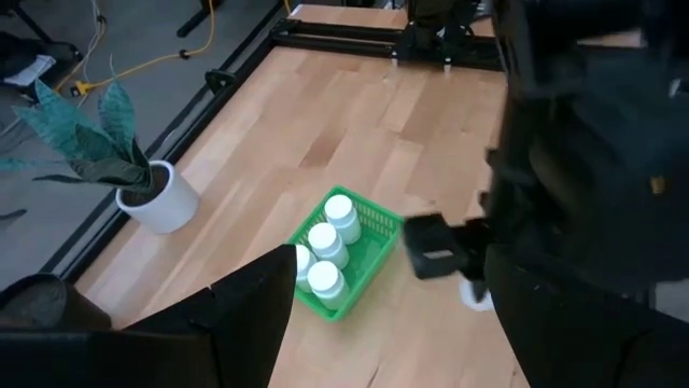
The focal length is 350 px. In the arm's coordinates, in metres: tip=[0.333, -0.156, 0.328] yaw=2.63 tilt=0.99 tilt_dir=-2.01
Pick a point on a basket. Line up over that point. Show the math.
Basket: pixel (379, 233)
Spot straight below the gripper: below the picture
Offset right in the picture ≈ -0.002 m
Offset up in the picture ≈ 0.202 m
Picture right, in the arm's axes = (cos(yaw), sin(yaw)) = (cos(2.63), sin(2.63)) = (-0.872, 0.490)
Picture up, in the arm's axes = (-sin(yaw), cos(yaw)) = (-0.490, -0.872)
Move = offset right * picture right + offset up * picture up = -0.002 * (-0.872, 0.490) + 0.202 * (-0.490, -0.872) = (-0.097, -0.177) m
Target = tip + move = (0.333, -0.156) + (-0.097, -0.177) = (0.236, -0.333) m
Distance to move = sqrt((-0.097)^2 + (-0.177)^2) = 0.202 m
Already lined up (within 0.02 m)? 0.202 >= 0.02, so no
